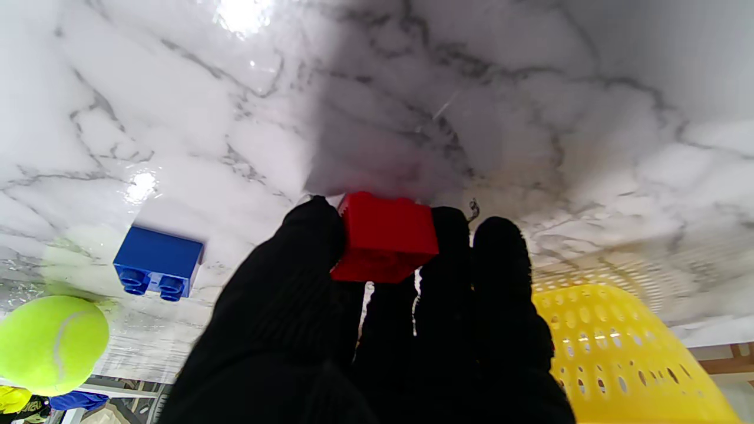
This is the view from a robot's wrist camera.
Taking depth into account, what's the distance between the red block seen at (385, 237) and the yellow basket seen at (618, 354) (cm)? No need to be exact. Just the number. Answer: 12
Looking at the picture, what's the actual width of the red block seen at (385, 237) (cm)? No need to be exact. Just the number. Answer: 3
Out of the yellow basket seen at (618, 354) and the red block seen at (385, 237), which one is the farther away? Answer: yellow basket
